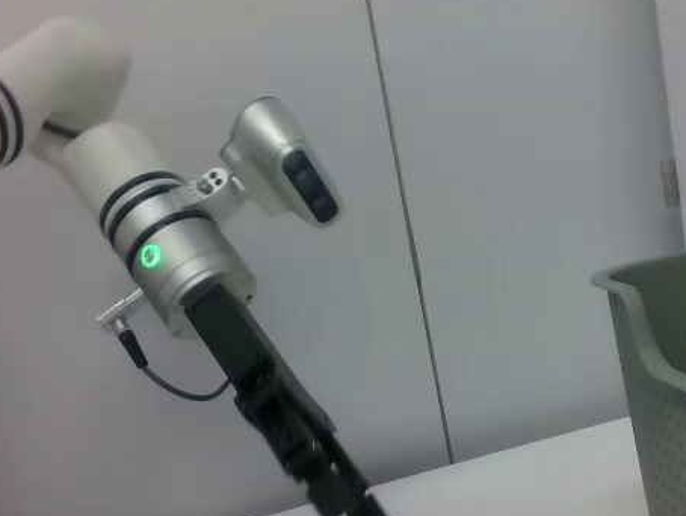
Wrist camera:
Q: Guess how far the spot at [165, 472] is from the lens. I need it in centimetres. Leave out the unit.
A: 83.4
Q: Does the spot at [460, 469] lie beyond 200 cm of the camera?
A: no
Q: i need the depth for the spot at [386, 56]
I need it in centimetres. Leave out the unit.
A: 83.5
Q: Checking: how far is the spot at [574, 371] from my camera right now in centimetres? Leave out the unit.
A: 89.1
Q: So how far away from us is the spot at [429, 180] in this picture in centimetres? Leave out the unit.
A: 85.2
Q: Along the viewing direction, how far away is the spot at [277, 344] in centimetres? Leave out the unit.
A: 84.3
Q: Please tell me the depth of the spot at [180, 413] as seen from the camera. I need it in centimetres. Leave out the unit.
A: 83.2
